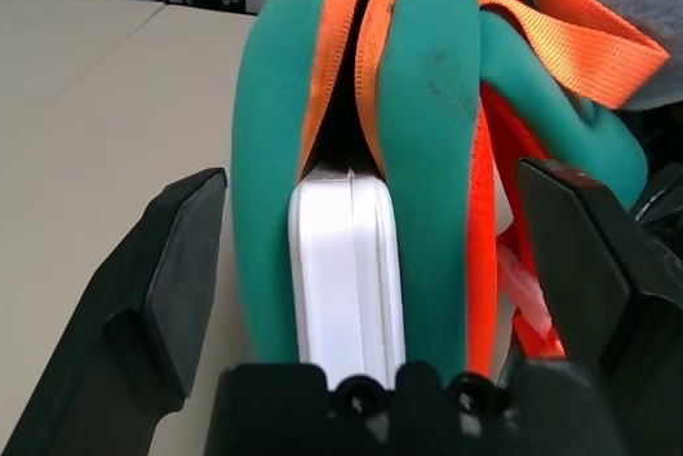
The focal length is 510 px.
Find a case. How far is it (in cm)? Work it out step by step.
Position in the image: (346, 275)
Edge pixels: (293, 284), (399, 275)
Apparent span = √((399 − 293)² + (284 − 275)²) = 106 px
Actual span ≈ 2.9 cm
Depth = focal length × actual span / apparent span = 510 × 2.9 / 106 = 14.0 cm
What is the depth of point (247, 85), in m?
0.153
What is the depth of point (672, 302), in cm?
7.2
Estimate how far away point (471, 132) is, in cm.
13.7
